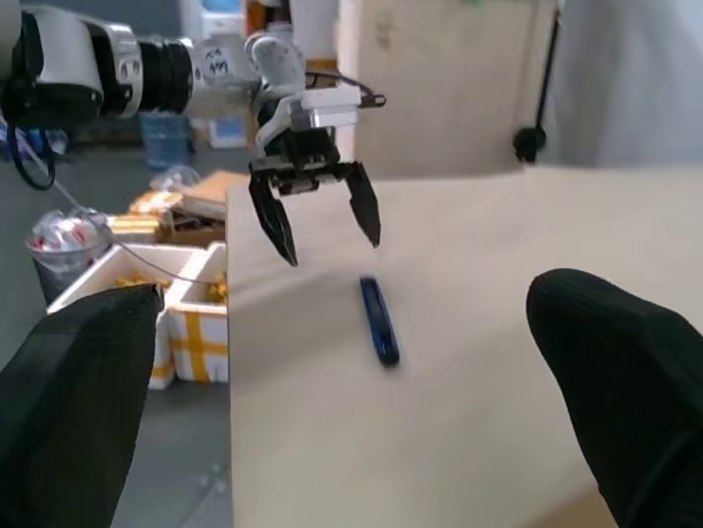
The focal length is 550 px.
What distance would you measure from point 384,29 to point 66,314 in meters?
0.99

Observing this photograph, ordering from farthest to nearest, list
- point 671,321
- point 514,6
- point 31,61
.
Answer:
point 514,6 → point 31,61 → point 671,321

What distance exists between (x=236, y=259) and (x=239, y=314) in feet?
0.32

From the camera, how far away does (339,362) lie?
15.08 inches

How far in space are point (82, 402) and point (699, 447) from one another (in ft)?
0.24

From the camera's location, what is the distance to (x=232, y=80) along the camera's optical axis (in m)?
0.43

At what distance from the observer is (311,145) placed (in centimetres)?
41.5

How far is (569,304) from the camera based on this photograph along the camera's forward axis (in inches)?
3.55

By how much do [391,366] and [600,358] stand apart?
11.95 inches

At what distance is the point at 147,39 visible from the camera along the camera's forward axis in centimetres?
40.1

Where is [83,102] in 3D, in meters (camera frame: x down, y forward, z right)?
(-0.110, 0.358, -0.183)

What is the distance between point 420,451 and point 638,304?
249 mm

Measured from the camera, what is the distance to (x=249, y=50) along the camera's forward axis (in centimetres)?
43.9

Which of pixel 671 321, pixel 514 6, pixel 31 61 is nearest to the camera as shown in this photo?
pixel 671 321

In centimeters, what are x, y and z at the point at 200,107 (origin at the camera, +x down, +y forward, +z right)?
(-12.9, 43.8, -12.4)

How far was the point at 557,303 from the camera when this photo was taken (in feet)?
0.31

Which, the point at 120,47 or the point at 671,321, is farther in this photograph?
the point at 120,47

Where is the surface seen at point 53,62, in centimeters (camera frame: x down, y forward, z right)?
(-13.0, 33.7, -19.3)

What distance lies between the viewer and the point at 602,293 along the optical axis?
8.7 centimetres

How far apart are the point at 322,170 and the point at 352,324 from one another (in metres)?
0.12

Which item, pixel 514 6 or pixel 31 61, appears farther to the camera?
pixel 514 6

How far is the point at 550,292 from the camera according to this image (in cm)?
9.7

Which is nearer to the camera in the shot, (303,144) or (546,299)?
(546,299)
